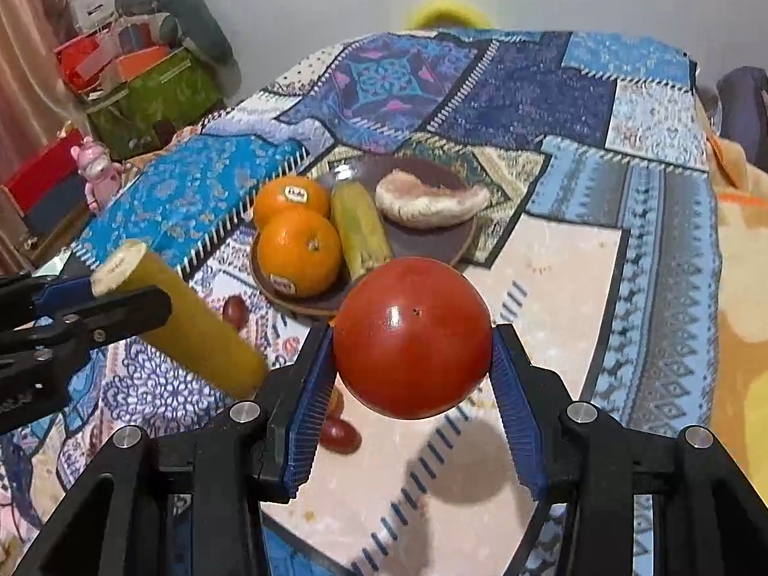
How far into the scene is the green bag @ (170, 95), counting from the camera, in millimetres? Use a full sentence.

The camera is separated from the green bag @ (170, 95) by 1303 millimetres.

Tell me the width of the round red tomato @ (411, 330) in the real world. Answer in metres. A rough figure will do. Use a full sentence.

To fit around the round red tomato @ (411, 330), the fingers should spread 0.05 metres.

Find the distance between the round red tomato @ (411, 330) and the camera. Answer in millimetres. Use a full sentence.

The camera sees the round red tomato @ (411, 330) at a depth of 102 millimetres.

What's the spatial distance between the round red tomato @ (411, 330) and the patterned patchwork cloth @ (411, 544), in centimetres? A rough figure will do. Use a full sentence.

The straight-line distance between the round red tomato @ (411, 330) and the patterned patchwork cloth @ (411, 544) is 14 centimetres.

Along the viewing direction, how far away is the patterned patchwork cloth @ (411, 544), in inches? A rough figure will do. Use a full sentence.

The patterned patchwork cloth @ (411, 544) lies at roughly 6 inches from the camera.

